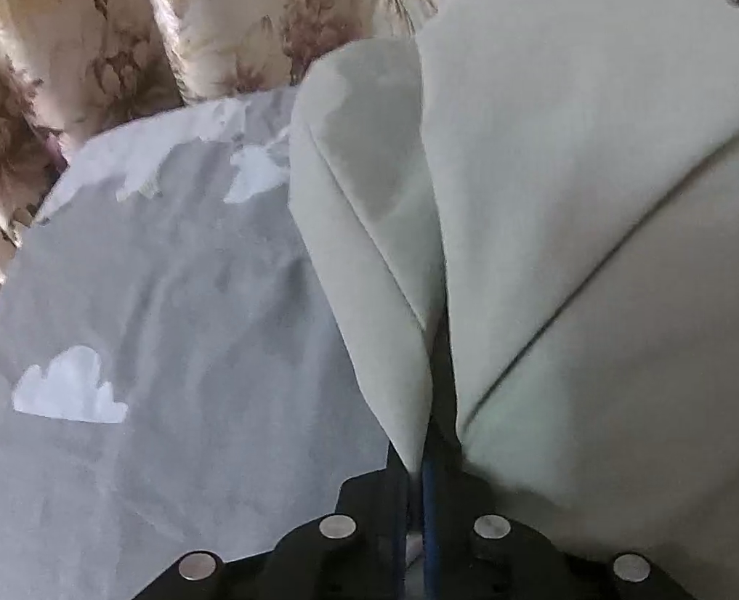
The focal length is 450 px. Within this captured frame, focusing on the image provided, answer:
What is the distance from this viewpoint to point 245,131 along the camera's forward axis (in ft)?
0.81

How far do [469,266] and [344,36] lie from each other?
322mm

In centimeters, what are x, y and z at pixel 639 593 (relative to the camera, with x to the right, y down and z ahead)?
(4.5, 4.9, 5.4)

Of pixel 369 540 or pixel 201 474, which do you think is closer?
pixel 369 540

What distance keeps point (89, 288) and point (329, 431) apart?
0.14 metres

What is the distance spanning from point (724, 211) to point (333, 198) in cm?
9.6

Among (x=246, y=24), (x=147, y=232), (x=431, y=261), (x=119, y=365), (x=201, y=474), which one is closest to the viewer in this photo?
(x=431, y=261)

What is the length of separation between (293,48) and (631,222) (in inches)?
12.22

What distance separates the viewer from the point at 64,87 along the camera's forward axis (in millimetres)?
266

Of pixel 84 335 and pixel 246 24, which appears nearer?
pixel 84 335

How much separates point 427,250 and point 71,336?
171 millimetres

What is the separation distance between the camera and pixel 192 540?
122 mm

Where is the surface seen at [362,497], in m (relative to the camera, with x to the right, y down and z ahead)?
(-0.002, 0.042, 0.090)

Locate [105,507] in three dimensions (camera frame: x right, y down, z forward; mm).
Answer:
(-98, 72, 130)

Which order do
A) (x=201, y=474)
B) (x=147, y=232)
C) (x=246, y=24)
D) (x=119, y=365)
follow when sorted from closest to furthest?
(x=201, y=474) < (x=119, y=365) < (x=147, y=232) < (x=246, y=24)

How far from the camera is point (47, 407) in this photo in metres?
0.16

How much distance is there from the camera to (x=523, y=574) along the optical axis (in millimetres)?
62

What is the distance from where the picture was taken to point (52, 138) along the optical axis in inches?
11.55

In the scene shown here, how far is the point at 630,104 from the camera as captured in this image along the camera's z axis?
0.277 ft

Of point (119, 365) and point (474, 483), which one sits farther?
point (119, 365)

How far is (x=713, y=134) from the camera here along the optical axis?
0.256ft

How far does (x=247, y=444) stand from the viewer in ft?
0.46

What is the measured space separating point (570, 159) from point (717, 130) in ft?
0.14
